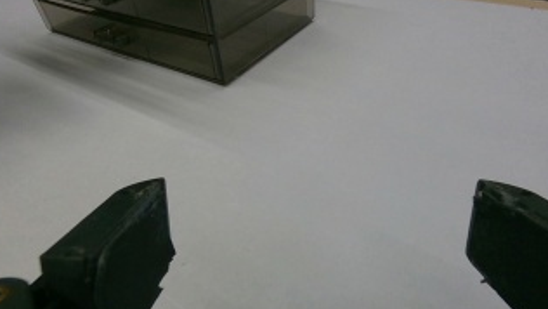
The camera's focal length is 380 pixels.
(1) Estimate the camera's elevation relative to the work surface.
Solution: around 145 millimetres
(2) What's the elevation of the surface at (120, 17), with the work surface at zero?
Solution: around 36 millimetres
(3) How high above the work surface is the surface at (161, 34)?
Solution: around 30 millimetres
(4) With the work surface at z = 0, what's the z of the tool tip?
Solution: around 62 millimetres
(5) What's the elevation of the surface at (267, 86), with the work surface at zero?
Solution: around 0 millimetres
